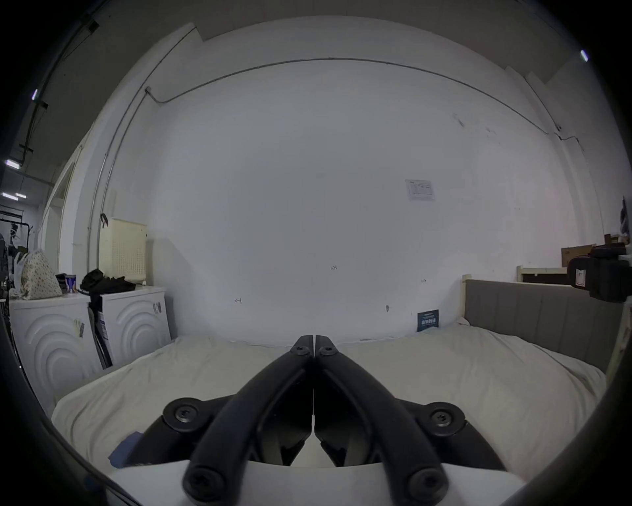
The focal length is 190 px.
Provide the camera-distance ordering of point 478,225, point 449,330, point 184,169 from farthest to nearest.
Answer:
point 184,169, point 478,225, point 449,330

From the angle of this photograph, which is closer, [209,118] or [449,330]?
[449,330]

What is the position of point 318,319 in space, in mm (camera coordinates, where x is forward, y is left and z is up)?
(1134, -11, -409)

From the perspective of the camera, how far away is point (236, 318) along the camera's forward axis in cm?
115.5

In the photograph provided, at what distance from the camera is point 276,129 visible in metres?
1.228

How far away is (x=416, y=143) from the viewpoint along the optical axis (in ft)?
3.903

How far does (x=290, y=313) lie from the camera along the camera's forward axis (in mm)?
1144

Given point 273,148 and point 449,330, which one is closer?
point 449,330

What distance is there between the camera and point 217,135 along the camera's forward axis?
1.247 metres

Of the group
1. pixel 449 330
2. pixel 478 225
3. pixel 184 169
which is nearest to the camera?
pixel 449 330

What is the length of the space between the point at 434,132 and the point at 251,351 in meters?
2.120

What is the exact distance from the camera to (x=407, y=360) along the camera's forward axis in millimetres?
716

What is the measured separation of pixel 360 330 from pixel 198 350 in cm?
99.3

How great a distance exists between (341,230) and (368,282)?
37.4 cm

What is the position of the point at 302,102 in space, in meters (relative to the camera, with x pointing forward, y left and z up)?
(1.242, 0.119, 1.279)

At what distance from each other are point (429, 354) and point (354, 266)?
2.201ft

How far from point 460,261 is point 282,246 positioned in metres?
1.286

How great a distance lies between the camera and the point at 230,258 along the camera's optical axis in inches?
46.62

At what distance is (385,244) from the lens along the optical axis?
1153 millimetres

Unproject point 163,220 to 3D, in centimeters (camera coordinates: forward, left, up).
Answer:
(123.5, 130.6, 28.6)

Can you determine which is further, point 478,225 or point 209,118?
point 209,118

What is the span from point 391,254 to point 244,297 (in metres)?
1.002

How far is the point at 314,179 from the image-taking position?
1.194m
